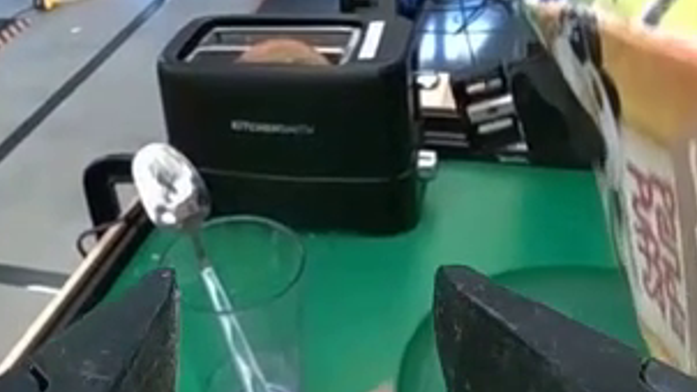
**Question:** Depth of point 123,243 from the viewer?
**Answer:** 67.0 centimeters

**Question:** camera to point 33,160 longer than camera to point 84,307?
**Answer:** Yes

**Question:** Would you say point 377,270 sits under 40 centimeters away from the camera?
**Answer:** No

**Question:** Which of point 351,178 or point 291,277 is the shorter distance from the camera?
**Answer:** Point 291,277

